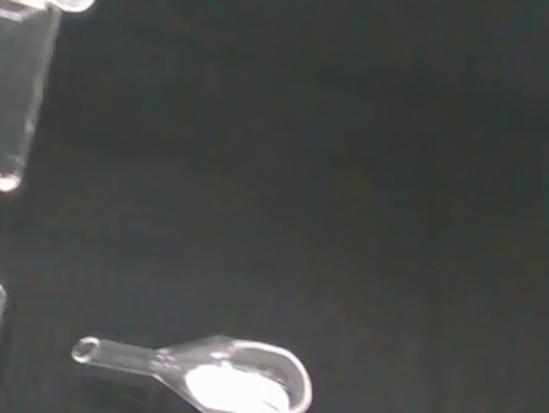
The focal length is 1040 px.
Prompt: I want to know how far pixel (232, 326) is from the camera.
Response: About 19.4 in.

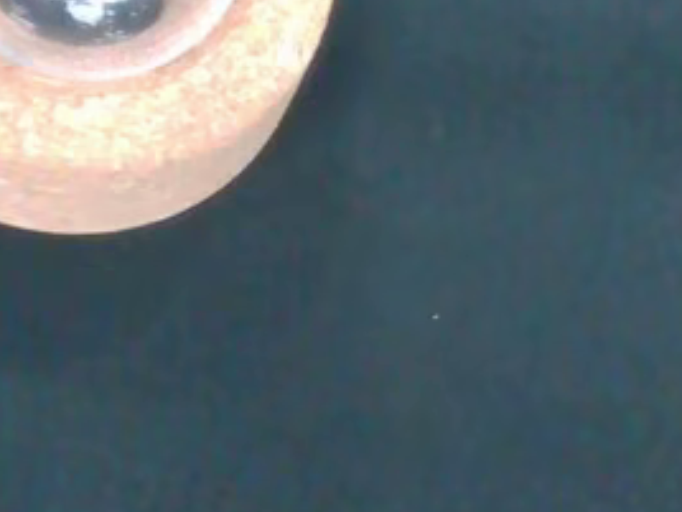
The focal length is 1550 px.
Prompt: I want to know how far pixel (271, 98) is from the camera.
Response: About 9.3 in.

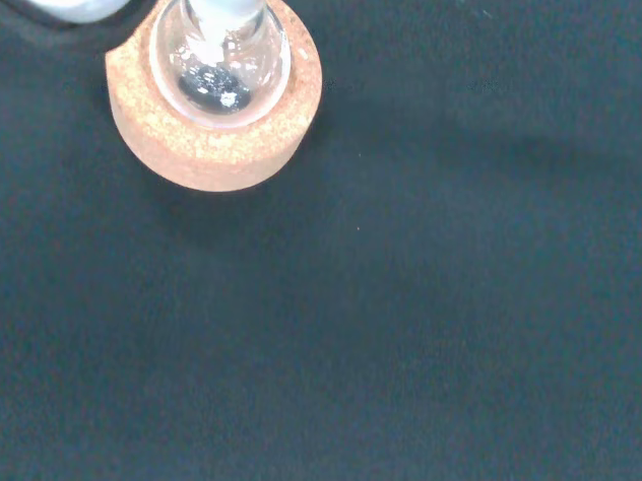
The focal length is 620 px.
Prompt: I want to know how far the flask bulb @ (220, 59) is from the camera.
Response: About 8.4 in.

